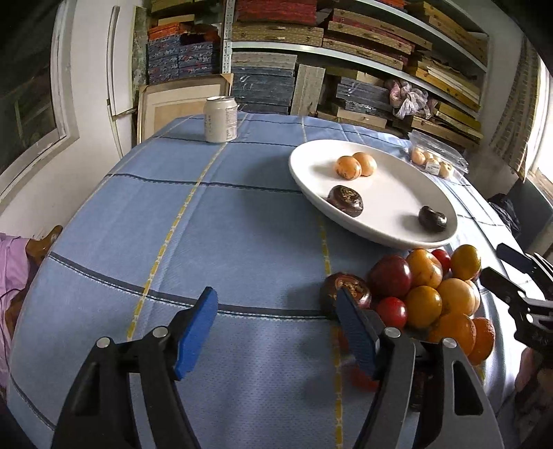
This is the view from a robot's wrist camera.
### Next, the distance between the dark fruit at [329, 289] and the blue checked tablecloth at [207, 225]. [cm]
roughly 13.6 centimetres

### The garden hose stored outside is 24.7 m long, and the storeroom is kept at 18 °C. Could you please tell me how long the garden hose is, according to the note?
24.7 m long

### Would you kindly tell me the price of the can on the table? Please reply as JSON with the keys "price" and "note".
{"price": null, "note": "The can's price can't be told from the photo."}

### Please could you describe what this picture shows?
Black grippers reach over a blue-covered table holding a pile of round fruit, a white oval plate with a few pieces on it, a can and a clear container, with loaded shelves behind.

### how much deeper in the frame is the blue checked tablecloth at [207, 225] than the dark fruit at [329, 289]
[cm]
roughly 6.1 centimetres

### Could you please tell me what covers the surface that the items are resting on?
The items are on a table covered with a blue cloth that has dark and yellow lines.

